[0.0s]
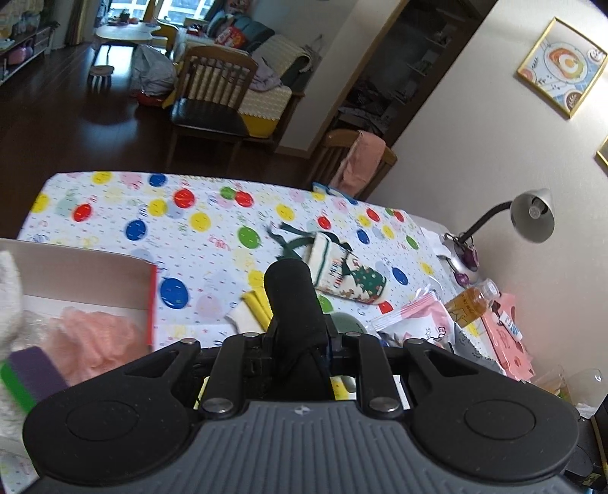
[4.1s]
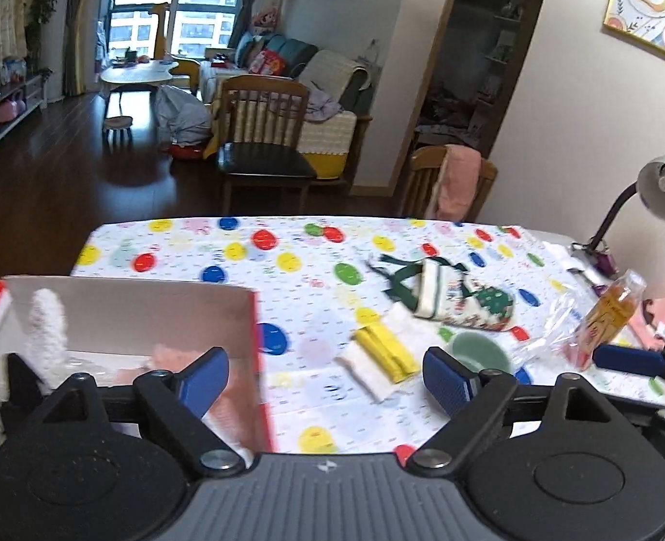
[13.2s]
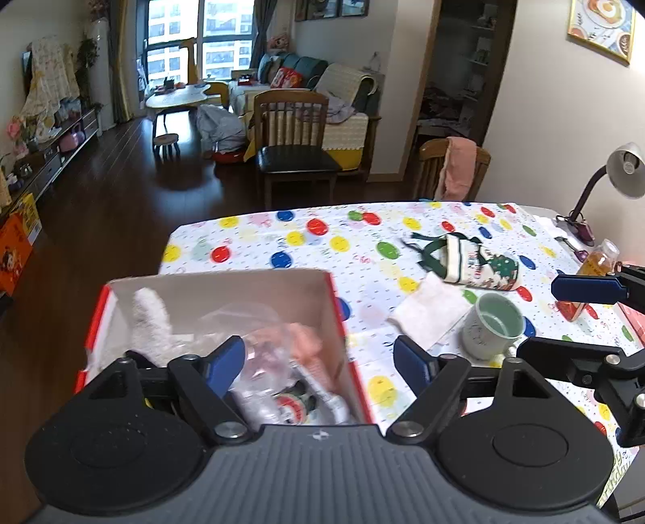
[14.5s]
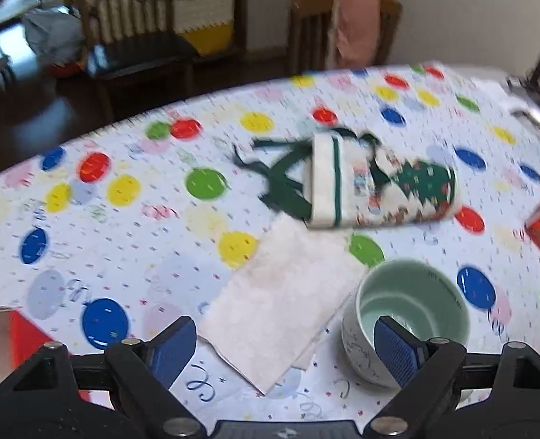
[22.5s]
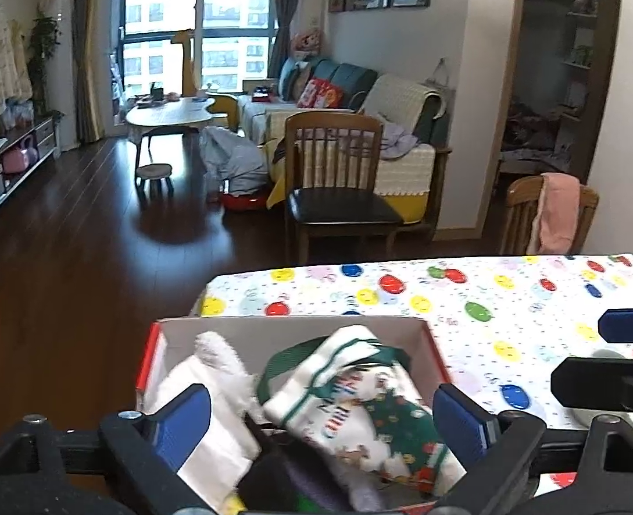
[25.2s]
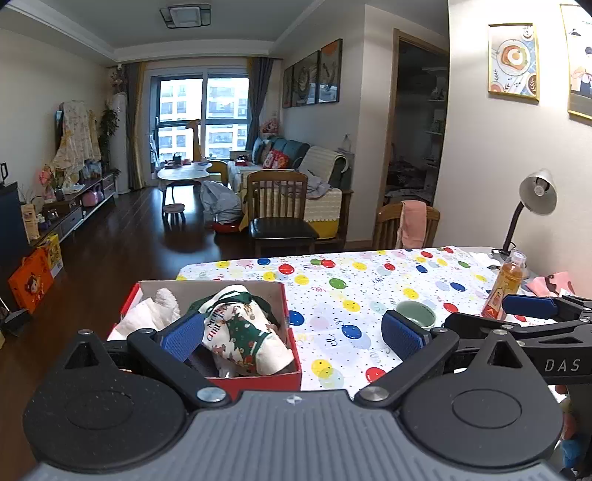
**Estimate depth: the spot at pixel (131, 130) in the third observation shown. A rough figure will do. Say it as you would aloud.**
Three hundred four centimetres.

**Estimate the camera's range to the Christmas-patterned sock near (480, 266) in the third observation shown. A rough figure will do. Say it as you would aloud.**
Forty-nine centimetres.

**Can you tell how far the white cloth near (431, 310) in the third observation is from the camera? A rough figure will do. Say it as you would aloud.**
Forty-five centimetres.

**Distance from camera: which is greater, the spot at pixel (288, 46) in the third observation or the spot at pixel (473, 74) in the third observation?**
The spot at pixel (288, 46) in the third observation.

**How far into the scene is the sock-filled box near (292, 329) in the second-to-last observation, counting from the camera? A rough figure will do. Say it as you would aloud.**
Forty-three centimetres.

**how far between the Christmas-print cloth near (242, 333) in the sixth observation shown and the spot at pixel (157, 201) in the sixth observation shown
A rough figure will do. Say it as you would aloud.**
Three hundred eighty-six centimetres.

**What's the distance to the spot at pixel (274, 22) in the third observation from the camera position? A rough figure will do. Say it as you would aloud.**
Three hundred twenty-seven centimetres.

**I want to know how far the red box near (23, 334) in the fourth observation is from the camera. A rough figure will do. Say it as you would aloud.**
Sixteen centimetres.

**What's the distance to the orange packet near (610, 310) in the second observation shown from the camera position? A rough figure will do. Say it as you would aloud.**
Forty-three centimetres.

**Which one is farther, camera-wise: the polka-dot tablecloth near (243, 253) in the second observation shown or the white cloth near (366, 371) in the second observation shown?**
The polka-dot tablecloth.

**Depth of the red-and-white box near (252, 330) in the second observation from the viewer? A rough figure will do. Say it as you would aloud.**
Thirty centimetres.

